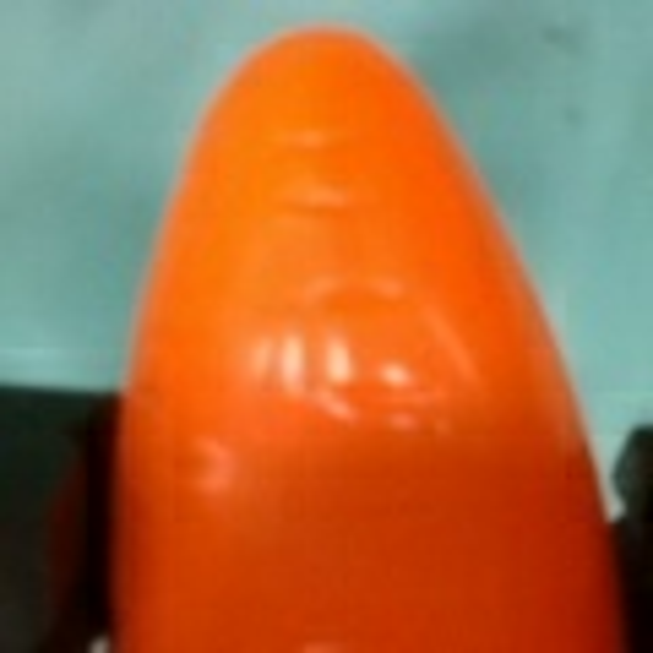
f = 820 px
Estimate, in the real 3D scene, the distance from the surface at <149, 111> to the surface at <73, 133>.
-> 0.011 meters
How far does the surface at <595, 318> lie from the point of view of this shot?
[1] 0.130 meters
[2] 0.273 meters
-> 1
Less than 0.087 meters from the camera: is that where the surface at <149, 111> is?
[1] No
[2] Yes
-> 1
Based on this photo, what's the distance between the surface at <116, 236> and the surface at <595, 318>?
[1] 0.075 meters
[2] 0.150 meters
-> 1
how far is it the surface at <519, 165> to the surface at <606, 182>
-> 0.013 meters
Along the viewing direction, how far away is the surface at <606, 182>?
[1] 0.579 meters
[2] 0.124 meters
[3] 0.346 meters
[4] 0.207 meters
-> 2
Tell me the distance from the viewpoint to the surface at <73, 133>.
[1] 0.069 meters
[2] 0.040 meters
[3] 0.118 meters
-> 3
